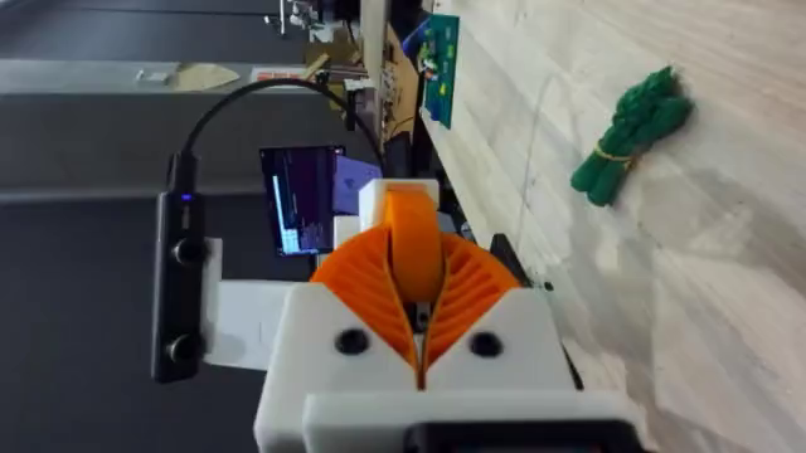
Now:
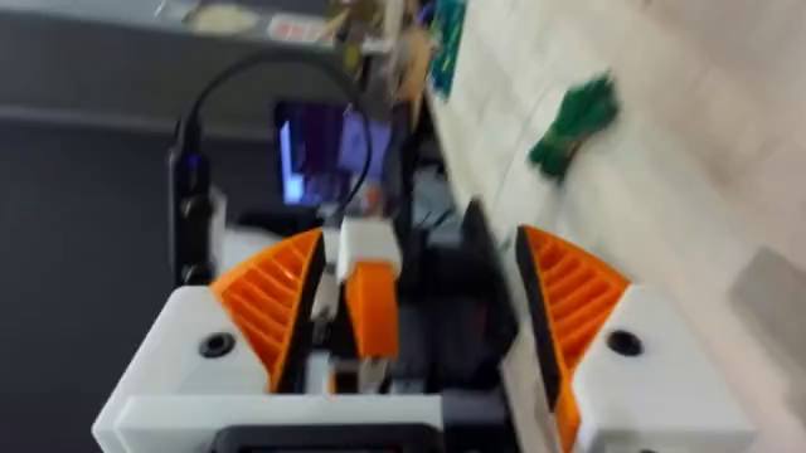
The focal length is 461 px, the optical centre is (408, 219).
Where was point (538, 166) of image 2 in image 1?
[584, 188]
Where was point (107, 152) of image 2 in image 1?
[97, 221]
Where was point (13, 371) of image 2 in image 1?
out of view
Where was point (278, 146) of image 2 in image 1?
[272, 194]
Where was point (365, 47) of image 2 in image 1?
[349, 84]
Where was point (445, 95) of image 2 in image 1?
[445, 122]
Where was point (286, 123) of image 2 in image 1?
[276, 171]
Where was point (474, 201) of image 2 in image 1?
[497, 240]
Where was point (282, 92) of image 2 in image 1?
[268, 143]
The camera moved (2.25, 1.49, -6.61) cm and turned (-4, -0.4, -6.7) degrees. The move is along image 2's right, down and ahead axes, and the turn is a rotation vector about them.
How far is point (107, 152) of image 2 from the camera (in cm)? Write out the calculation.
In image 1: (97, 221)
Lens distortion: small
Without the rotation = (97, 221) rotated by (4, 0.4, 6.7) degrees = (104, 153)
Shift in x = 104 − 107 = -3 px, too small to triangulate
Estimated depth ≈ 305.1 cm
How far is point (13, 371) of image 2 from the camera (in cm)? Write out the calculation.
In image 1: out of view, so can't triangulate
Estimated depth ≈ 193.8 cm
